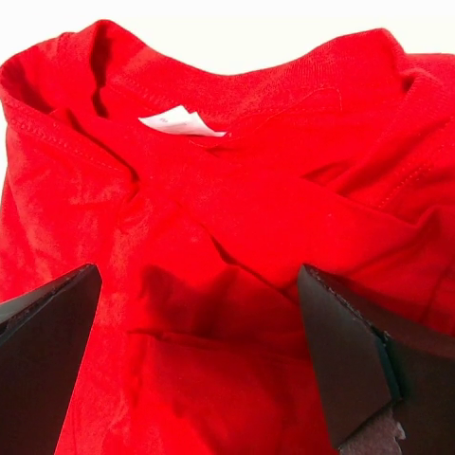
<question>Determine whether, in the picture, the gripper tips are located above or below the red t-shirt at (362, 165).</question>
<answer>below</answer>
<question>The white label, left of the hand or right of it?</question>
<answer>left</answer>
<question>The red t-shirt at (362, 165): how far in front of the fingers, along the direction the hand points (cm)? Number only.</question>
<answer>2.1</answer>
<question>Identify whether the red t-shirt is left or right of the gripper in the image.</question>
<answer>right</answer>
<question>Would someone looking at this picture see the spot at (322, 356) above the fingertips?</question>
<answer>no</answer>
